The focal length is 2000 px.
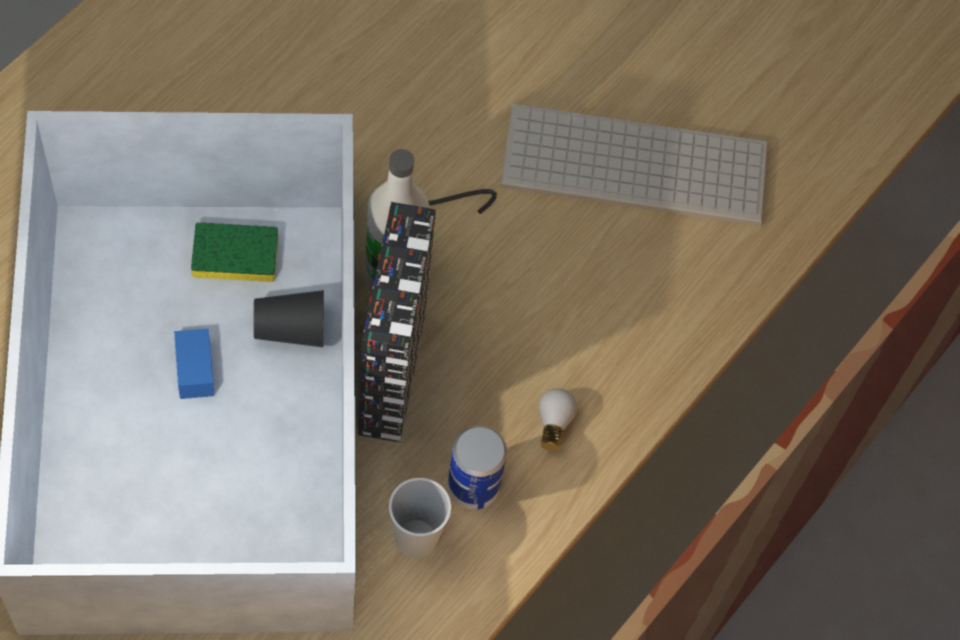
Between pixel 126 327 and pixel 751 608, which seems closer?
pixel 126 327

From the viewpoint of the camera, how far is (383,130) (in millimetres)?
2742

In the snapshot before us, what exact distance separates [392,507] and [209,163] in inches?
20.42

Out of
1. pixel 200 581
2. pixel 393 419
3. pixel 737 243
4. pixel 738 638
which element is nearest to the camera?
pixel 200 581

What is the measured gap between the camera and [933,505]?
3397 millimetres

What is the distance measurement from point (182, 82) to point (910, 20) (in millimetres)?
1046

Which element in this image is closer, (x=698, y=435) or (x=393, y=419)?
(x=393, y=419)

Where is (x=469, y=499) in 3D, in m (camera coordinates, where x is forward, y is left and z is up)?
(2.473, 0.013, -0.222)

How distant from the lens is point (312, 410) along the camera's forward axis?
2.548 meters

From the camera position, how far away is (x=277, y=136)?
2.512m

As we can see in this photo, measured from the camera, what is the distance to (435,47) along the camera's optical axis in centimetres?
280.8

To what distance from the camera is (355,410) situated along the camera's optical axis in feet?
8.385

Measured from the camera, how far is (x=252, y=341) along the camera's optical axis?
101.76 inches

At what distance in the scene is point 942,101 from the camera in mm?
2829

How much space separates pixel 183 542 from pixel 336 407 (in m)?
0.261

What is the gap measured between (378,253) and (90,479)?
45.6 centimetres

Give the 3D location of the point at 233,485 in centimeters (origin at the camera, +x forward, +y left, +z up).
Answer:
(249.6, 30.8, -20.7)

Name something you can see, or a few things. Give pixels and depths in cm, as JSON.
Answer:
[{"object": "cup", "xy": [290, 318], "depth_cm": 253.0}]
